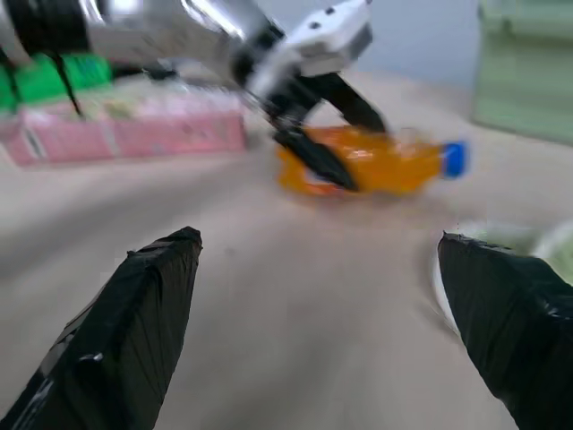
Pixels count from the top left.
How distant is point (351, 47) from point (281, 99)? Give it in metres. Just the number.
0.063

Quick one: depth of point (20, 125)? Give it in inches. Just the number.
15.6

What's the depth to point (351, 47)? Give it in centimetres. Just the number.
24.0

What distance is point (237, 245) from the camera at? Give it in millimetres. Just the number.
281

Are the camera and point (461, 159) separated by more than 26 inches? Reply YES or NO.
NO

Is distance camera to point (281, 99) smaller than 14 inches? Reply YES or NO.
YES

